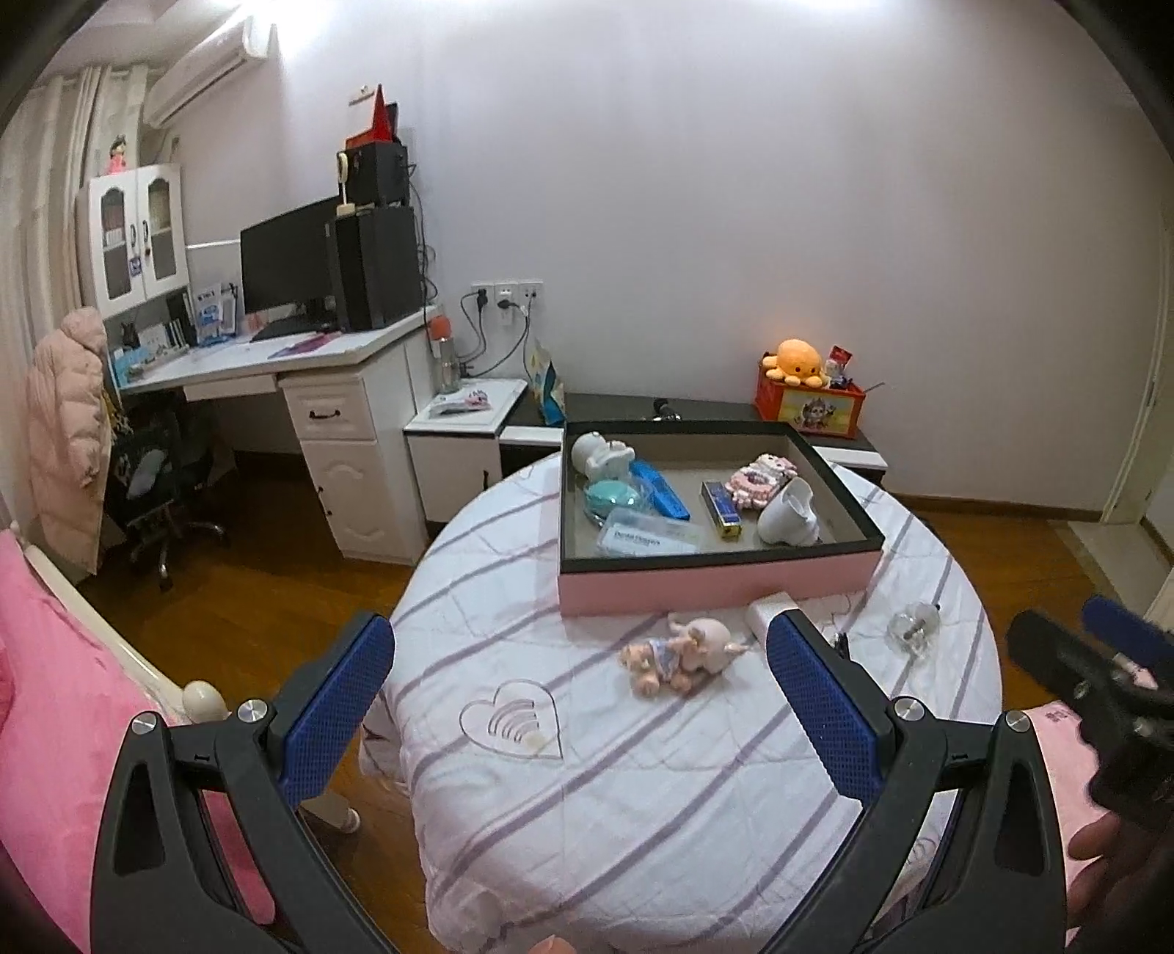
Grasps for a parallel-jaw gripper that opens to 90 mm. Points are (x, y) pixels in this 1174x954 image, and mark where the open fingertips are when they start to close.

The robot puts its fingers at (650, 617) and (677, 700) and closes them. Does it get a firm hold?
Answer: Yes

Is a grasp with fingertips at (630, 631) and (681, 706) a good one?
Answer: Yes

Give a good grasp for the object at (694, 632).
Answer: [[651, 627], [717, 685]]

